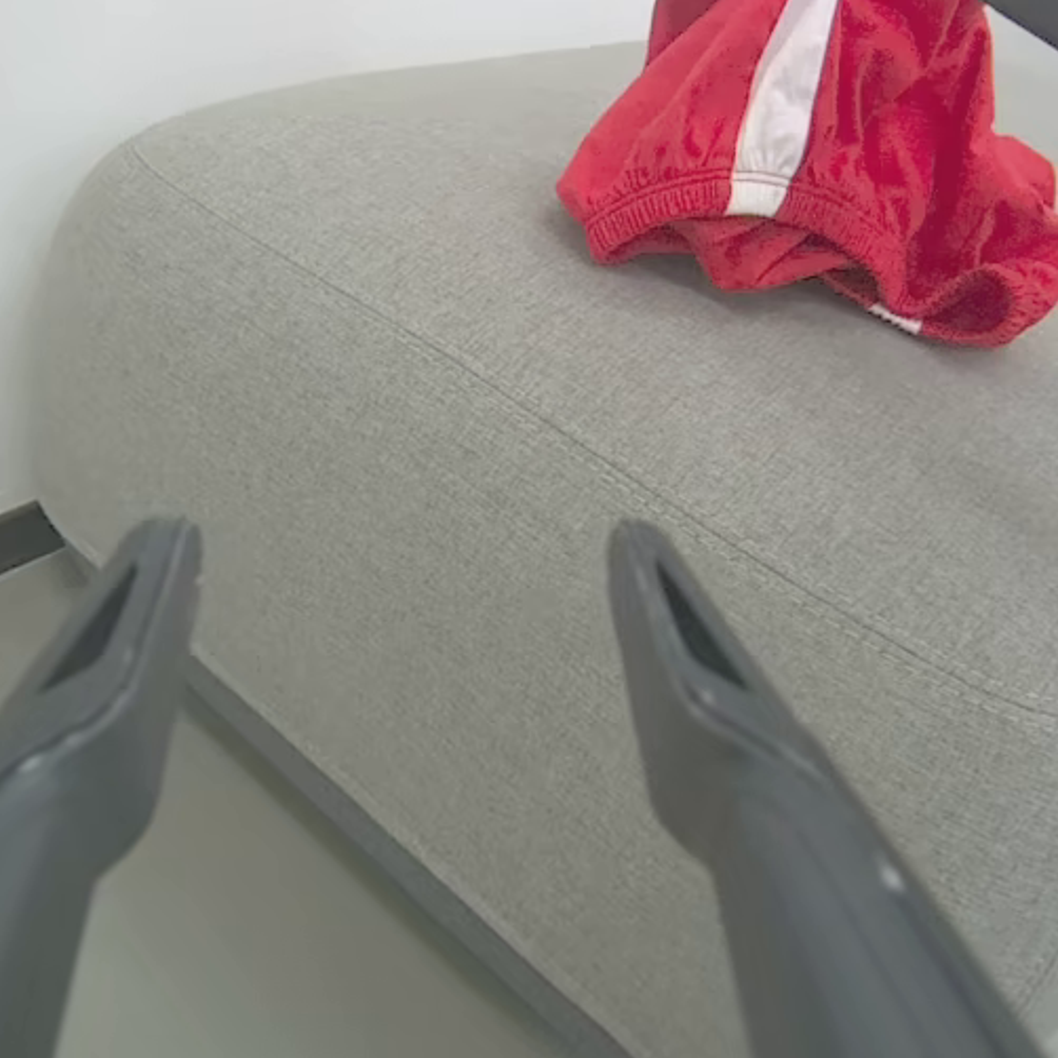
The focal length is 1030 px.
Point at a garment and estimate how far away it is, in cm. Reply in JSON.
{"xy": [795, 157], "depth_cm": 38.6}
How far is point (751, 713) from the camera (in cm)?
9.4
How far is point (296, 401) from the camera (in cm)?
42.5
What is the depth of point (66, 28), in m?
0.52
